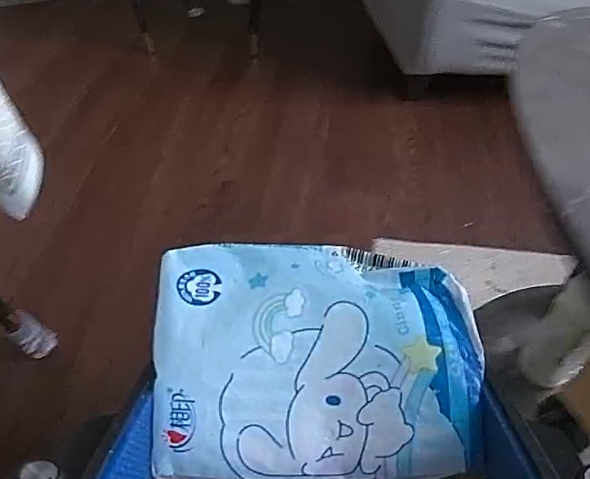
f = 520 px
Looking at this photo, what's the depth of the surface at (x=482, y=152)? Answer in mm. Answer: 1016
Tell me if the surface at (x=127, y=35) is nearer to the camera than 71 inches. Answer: yes
